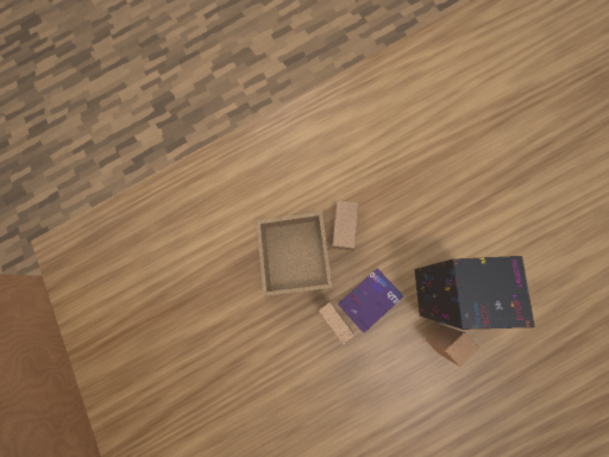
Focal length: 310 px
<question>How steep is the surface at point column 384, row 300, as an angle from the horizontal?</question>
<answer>0°</answer>
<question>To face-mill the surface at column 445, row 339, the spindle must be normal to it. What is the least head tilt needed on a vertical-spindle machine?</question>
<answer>90°</answer>
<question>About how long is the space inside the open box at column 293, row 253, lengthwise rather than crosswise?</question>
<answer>10cm</answer>
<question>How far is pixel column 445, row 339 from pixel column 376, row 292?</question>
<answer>10cm</answer>
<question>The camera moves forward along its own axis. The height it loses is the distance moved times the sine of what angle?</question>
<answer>78°</answer>
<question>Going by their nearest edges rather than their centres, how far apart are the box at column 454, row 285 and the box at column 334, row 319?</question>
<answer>10cm</answer>
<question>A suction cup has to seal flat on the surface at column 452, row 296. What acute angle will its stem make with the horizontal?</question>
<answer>1°</answer>
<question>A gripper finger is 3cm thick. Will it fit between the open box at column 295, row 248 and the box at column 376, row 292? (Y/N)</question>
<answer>N</answer>
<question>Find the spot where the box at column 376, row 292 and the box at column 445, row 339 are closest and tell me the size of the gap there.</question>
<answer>6cm</answer>
